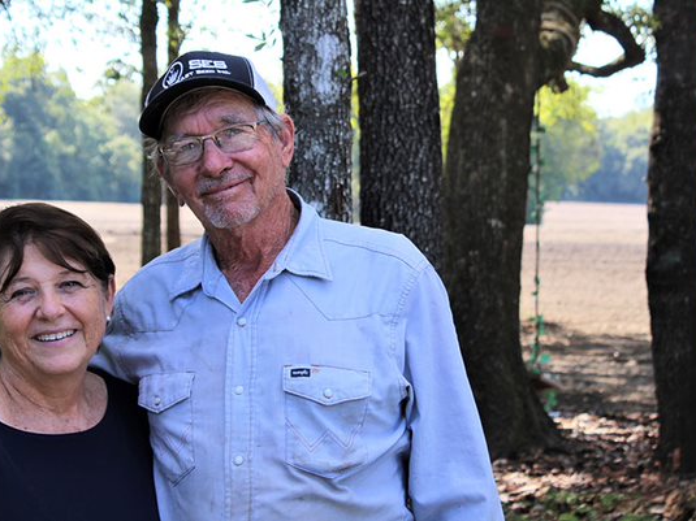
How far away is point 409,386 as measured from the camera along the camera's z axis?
2719mm

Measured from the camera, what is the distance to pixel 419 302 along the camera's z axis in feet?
8.92

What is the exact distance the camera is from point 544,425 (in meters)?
9.79

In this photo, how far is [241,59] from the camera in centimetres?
286

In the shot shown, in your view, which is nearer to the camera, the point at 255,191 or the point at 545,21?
the point at 255,191

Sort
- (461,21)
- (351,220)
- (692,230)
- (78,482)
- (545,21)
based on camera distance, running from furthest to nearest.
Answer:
(461,21) > (545,21) > (692,230) > (351,220) > (78,482)

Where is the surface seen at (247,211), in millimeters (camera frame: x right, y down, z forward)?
(-255, -126, 2855)

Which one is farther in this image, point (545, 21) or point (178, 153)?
point (545, 21)

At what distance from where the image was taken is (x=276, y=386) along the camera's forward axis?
268cm

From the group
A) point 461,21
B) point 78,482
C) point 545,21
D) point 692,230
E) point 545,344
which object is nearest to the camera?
point 78,482

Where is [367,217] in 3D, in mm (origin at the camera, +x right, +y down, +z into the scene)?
(104, -230, 6028)

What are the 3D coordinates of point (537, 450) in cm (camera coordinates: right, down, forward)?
(159, 159, 947)

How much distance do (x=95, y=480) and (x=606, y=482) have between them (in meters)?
6.46

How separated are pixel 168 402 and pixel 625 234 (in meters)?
48.4

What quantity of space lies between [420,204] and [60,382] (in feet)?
11.2

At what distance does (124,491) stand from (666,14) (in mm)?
6976

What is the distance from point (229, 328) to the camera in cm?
276

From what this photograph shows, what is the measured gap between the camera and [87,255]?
2.78 meters

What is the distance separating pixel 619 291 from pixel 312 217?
79.1ft

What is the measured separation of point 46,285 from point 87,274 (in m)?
0.12

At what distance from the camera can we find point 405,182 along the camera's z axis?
5923mm

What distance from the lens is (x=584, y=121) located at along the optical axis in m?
24.1
